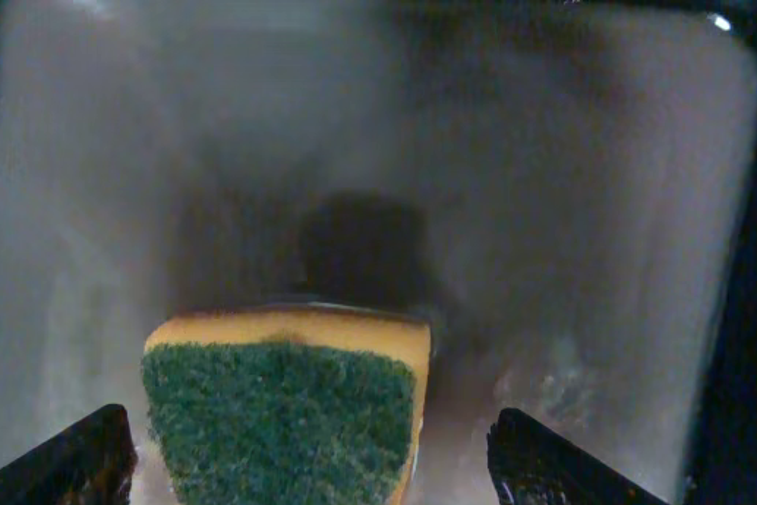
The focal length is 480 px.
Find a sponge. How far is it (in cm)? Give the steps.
Position in the image: (286, 385)
Endpoints: (151, 416), (420, 416)
Apparent span = 420 - 151 = 269 px
Actual span ~ 5.0 cm
Depth = focal length * actual span / apparent span = 480 * 5.0 / 269 = 8.9 cm
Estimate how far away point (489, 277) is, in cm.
10.6
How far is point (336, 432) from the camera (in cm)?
8.5
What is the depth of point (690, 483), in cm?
10.4
